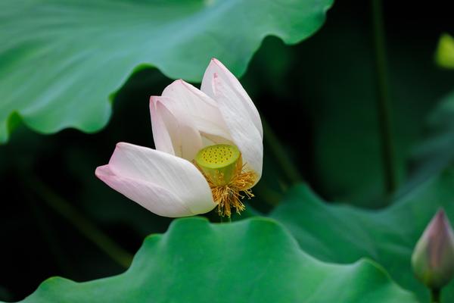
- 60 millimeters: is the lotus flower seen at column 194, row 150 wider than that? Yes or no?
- yes
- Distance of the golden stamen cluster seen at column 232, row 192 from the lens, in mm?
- 789 millimeters
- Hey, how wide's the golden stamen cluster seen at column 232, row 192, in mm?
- 34 millimeters
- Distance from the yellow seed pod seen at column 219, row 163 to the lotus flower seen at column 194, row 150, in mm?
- 31 millimeters
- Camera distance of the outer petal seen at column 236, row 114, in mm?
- 760 millimeters
